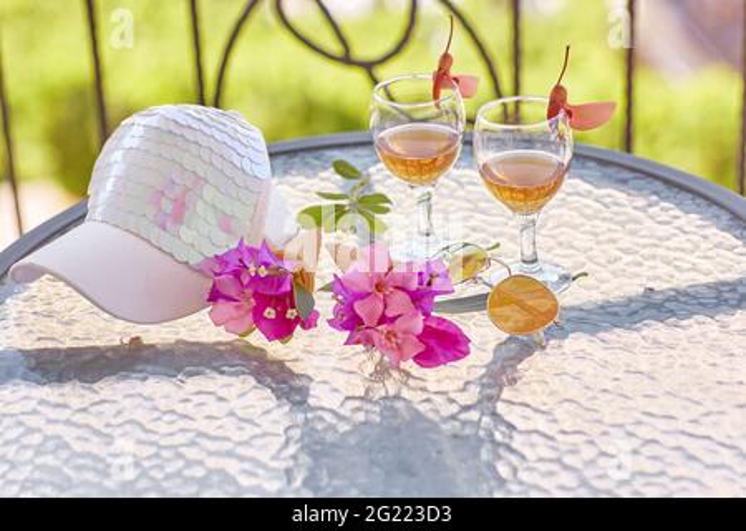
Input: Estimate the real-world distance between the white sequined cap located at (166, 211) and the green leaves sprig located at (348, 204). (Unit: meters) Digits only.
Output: 0.22
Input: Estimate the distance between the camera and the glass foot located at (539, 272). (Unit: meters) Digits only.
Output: 1.67
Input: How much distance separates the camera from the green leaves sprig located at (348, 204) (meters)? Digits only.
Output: 1.77
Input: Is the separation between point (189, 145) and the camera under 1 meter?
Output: no
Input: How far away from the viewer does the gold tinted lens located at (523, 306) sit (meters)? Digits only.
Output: 1.55
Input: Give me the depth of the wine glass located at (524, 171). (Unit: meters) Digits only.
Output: 1.61
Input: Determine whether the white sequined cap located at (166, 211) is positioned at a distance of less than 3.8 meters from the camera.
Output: yes
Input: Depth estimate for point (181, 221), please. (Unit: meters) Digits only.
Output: 1.60
